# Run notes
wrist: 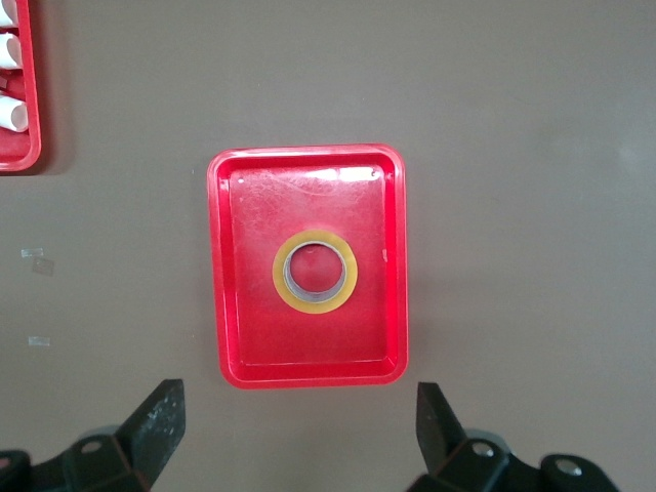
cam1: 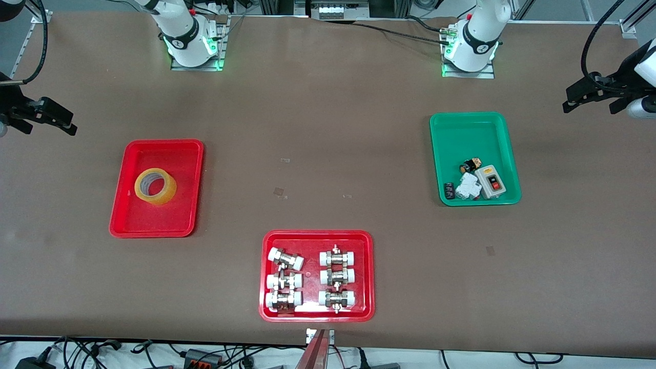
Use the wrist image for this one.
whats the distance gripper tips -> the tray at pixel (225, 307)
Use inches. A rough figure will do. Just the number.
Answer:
16
